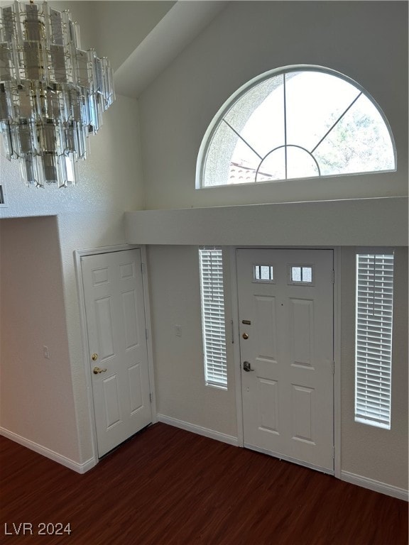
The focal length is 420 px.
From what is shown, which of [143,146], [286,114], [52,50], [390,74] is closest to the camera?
[52,50]

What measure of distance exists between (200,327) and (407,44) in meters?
2.98

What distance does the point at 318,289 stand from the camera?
3586 millimetres

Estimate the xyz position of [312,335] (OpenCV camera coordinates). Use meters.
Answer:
(0.95, 0.56, 3.70)

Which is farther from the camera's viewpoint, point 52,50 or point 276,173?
point 276,173

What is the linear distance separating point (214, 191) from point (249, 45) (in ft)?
4.22

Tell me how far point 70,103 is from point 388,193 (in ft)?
7.85

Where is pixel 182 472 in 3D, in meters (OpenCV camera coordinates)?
(-0.21, 1.91, 3.96)

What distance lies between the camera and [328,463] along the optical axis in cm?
377

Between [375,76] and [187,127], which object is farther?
[187,127]

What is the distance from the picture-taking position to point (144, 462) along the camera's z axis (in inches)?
164

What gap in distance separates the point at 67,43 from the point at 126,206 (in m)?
2.59

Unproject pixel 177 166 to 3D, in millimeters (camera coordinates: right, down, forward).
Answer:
(-271, -1079, 4230)

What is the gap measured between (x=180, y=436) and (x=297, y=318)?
196cm

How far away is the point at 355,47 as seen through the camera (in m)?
3.15

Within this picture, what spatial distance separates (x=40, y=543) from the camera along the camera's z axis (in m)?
3.20

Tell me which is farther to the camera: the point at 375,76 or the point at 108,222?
the point at 108,222

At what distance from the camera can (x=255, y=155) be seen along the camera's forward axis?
12.6 ft

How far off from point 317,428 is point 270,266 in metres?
1.54

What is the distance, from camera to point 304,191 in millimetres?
3529

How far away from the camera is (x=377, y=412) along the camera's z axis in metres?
3.46

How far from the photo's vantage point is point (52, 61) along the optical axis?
1.77 metres

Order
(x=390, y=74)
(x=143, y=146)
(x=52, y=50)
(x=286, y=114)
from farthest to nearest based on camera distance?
(x=143, y=146) → (x=286, y=114) → (x=390, y=74) → (x=52, y=50)
